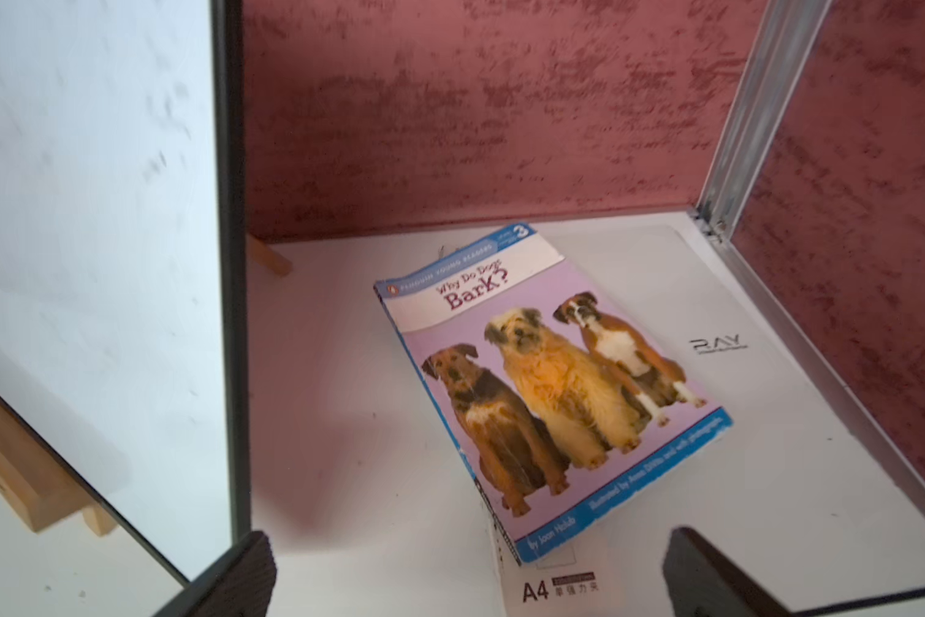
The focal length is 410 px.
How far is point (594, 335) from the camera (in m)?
0.30
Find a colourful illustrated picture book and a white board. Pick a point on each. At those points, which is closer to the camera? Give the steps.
Colourful illustrated picture book: pixel (574, 412), depth ≈ 26.6 cm
White board: pixel (59, 113), depth ≈ 14.5 cm
Depths: 14.5 < 26.6
Closer: white board
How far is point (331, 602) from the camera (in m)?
0.23
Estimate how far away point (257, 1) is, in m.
0.33
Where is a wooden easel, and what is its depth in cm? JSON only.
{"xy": [35, 484], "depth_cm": 22.6}
